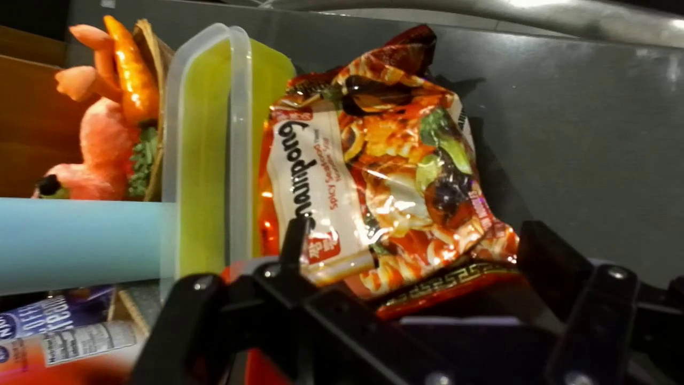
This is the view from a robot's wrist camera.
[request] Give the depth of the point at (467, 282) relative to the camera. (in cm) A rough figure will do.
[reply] around 18 centimetres
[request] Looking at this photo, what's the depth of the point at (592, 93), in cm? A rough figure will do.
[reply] around 19 centimetres
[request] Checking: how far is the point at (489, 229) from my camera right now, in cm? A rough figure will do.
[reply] around 18 centimetres
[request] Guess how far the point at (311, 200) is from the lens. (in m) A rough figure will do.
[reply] around 0.22 metres
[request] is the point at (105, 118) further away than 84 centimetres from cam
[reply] nope
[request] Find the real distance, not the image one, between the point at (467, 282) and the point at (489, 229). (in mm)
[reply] around 27 millimetres
